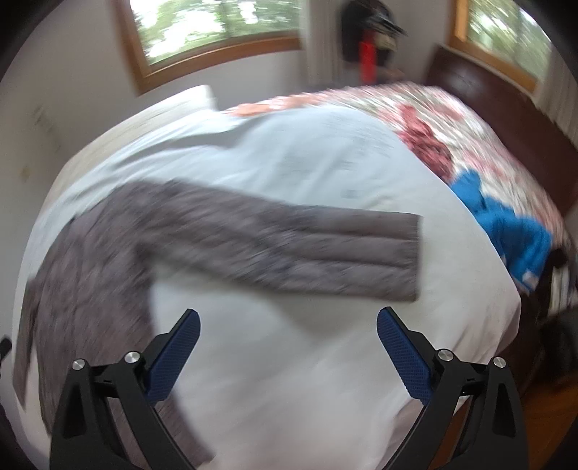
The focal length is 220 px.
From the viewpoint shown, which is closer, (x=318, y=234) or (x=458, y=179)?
(x=318, y=234)

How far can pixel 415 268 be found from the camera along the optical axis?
228mm

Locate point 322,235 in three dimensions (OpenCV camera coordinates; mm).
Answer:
(42, -13, 277)

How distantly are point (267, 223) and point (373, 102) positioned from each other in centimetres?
136.4

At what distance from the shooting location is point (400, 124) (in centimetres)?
97.9

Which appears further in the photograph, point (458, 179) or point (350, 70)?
point (350, 70)

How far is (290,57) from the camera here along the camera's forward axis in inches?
50.13

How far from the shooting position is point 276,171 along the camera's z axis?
376 millimetres

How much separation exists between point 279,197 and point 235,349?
0.231 meters

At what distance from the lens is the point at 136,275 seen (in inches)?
10.81

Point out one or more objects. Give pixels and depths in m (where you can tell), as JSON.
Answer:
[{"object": "sheet", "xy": [289, 362], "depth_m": 0.216}, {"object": "floral quilt", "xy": [432, 119], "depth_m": 1.017}, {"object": "blue garment", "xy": [505, 231]}, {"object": "dark wooden headboard", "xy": [505, 109]}]

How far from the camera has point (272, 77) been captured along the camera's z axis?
136.3 cm

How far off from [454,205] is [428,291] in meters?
0.164

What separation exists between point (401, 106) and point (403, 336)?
156.6 centimetres

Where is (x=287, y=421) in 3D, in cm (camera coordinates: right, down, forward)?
(-0.2, 18.2, 17.9)

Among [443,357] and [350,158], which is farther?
[350,158]

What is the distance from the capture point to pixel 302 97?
3.917 feet

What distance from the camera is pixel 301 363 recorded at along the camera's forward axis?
0.701ft
